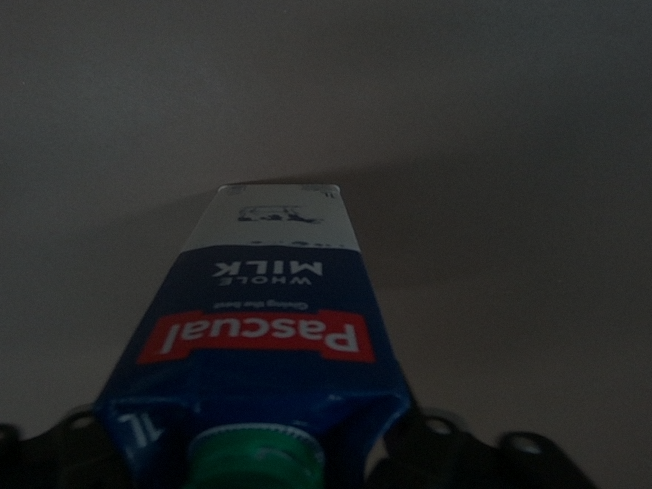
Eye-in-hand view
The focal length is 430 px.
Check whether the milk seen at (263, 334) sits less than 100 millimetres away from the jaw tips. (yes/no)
yes
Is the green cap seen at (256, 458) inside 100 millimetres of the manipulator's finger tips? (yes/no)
yes
